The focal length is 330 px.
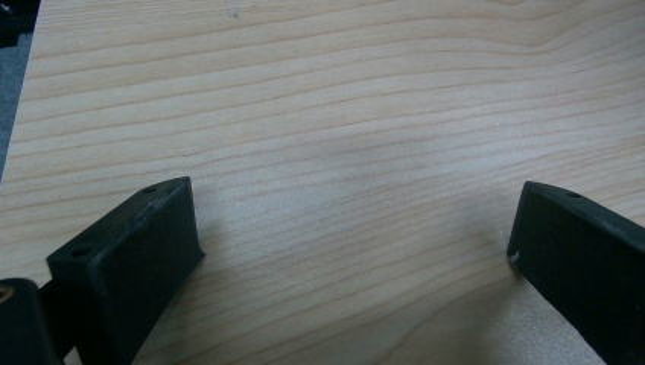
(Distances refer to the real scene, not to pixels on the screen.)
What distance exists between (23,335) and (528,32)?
0.18 m

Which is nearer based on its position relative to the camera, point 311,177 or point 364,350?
point 364,350

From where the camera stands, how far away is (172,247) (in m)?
0.07

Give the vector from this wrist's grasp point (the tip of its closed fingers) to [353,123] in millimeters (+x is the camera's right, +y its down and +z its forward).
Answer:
(1, -28, 4)

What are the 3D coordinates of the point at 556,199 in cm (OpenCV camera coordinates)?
(5.1, 0.4, 7.2)

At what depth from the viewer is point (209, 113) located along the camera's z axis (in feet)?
0.39

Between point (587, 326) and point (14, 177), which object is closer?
point (587, 326)

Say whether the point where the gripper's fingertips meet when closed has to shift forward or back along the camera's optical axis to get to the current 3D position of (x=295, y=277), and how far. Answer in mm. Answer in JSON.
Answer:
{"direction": "back", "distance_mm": 18}

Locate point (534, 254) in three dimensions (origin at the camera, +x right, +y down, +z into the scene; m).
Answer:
(0.051, 0.017, 0.079)

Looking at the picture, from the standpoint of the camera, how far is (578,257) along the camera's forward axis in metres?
0.07

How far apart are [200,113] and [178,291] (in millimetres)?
62

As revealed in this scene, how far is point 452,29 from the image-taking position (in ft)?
0.45

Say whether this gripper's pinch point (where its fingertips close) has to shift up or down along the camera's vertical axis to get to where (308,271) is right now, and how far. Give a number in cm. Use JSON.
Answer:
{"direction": "down", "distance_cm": 1.8}

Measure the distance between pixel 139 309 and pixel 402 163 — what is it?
0.08 meters

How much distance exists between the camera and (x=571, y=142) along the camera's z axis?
11.5 cm

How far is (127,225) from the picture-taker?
0.202 ft

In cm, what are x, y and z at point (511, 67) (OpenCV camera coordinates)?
(7.4, -4.5, 12.9)

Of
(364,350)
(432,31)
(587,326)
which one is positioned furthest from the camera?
(432,31)

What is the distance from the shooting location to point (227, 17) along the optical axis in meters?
0.14

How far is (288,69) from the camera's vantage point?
0.421ft

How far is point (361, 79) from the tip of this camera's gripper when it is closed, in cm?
4.9

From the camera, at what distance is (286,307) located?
0.09 metres

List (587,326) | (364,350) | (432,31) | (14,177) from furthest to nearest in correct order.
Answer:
(432,31)
(14,177)
(364,350)
(587,326)

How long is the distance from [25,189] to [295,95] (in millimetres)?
95

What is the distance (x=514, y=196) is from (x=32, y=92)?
17.6 cm

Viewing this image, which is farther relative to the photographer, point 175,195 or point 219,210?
point 219,210

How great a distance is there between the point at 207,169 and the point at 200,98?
0.03m
